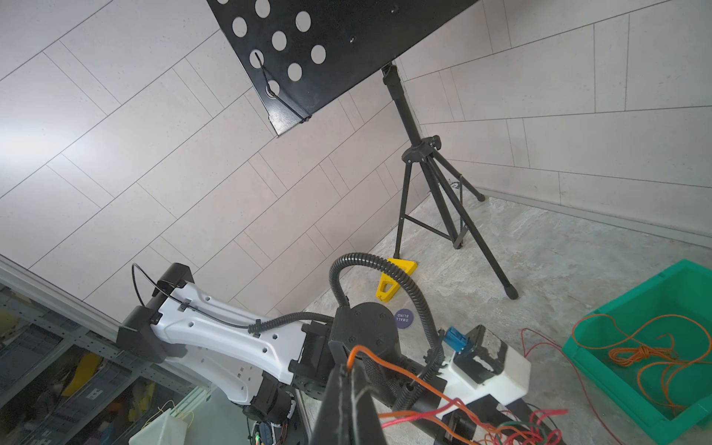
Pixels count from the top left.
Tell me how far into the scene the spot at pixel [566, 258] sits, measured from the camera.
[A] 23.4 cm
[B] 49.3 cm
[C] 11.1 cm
[B] 49.3 cm
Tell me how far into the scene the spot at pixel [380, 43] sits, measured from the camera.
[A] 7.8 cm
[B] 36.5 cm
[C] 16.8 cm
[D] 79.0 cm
[B] 36.5 cm
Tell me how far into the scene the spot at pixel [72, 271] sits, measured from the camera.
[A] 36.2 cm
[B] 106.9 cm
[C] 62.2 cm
[C] 62.2 cm
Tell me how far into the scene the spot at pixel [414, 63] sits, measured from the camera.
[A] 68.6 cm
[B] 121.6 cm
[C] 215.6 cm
[A] 68.6 cm
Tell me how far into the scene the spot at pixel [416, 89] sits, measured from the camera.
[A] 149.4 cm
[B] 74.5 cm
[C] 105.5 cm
[B] 74.5 cm
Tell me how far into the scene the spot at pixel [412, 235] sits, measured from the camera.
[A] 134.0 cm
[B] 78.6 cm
[B] 78.6 cm
